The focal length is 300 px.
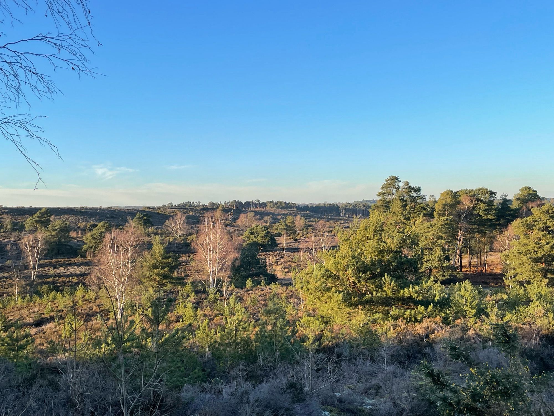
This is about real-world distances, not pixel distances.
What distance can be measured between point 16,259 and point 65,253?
5014mm

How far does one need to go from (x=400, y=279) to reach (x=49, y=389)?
11195mm

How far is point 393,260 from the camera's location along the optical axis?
1202 cm

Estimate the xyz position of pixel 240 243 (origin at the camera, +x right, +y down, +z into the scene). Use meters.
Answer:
(-4.79, 4.72, 39.03)

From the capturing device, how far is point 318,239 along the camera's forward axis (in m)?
51.6

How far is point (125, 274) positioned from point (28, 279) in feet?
37.4

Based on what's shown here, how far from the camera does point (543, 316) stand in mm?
10078

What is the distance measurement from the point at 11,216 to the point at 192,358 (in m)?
67.4

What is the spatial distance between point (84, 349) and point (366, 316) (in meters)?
8.90

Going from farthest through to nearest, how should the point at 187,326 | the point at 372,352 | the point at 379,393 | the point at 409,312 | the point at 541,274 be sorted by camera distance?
the point at 541,274 > the point at 187,326 > the point at 409,312 > the point at 372,352 > the point at 379,393

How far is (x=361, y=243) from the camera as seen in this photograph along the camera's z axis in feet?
42.4

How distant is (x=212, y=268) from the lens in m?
28.8

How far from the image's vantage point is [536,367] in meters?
7.75

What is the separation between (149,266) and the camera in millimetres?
23672

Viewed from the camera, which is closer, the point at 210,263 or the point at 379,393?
the point at 379,393

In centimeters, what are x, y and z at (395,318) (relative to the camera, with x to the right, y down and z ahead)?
(456, 425, 1140)

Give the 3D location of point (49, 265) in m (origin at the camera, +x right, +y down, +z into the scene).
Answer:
(-24.38, 6.12, 31.77)

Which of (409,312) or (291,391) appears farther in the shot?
(409,312)

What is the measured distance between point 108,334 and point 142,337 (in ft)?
13.0

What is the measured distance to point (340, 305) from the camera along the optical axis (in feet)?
36.9

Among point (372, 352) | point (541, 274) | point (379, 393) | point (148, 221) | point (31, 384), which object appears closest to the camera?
point (31, 384)

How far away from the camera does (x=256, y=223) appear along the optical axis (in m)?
66.7

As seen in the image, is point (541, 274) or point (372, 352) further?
point (541, 274)
